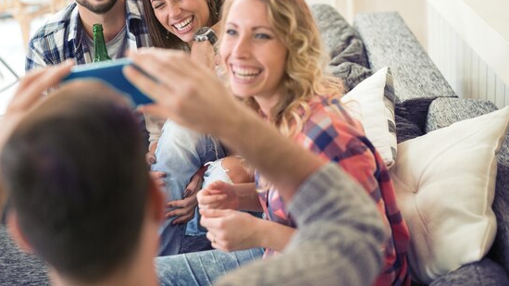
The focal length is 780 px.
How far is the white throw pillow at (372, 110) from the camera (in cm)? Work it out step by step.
Opposite edges: (344, 94), (394, 164)
Actual span: about 22.1 cm
Apparent span = sqrt((394 - 344)^2 + (164 - 94)^2) = 86 px
Distance = focal length * actual span / apparent span = 780 * 22.1 / 86 = 200.4 cm
